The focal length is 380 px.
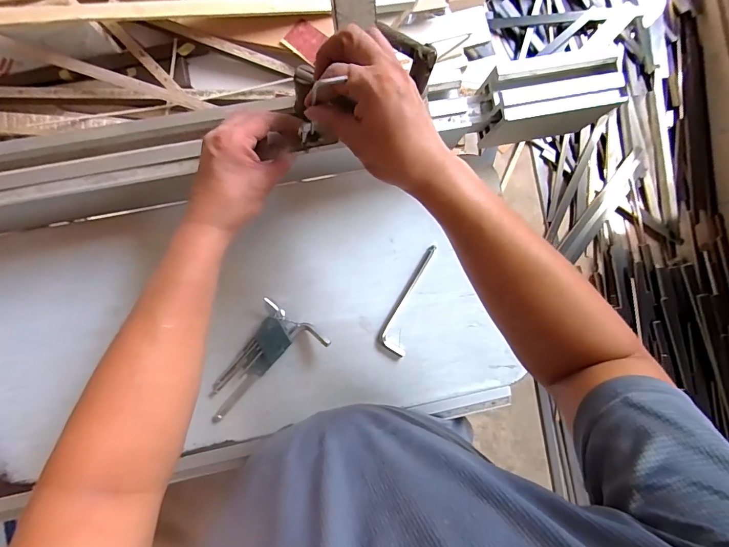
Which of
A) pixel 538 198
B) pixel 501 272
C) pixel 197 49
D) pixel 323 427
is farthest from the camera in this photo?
pixel 538 198

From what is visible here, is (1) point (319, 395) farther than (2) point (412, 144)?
Yes

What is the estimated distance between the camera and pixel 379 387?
0.529m

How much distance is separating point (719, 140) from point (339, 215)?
93.52 inches

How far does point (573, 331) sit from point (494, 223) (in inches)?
4.51

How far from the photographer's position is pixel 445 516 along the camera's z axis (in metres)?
0.250

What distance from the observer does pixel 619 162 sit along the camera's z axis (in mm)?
1674

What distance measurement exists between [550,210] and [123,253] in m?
1.596

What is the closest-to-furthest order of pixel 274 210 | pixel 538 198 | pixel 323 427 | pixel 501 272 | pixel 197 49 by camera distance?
1. pixel 501 272
2. pixel 323 427
3. pixel 274 210
4. pixel 197 49
5. pixel 538 198

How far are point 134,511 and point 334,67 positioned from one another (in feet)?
1.249

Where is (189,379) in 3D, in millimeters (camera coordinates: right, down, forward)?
(-163, 98, 353)

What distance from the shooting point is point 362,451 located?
0.338 meters

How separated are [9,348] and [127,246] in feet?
0.653

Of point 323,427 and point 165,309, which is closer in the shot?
point 165,309

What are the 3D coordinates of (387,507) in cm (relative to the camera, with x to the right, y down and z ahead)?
(1.6, 16.6, 27.0)

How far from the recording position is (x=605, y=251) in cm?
161.6

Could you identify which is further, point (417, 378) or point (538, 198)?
point (538, 198)

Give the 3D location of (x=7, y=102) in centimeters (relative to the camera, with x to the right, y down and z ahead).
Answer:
(-65.4, -31.4, 69.4)

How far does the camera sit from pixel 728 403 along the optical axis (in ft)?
4.940

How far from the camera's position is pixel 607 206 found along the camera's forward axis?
165.6 cm

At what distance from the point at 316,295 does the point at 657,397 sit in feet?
1.253

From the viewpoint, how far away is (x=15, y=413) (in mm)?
496

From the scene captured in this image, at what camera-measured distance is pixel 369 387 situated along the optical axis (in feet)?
1.730
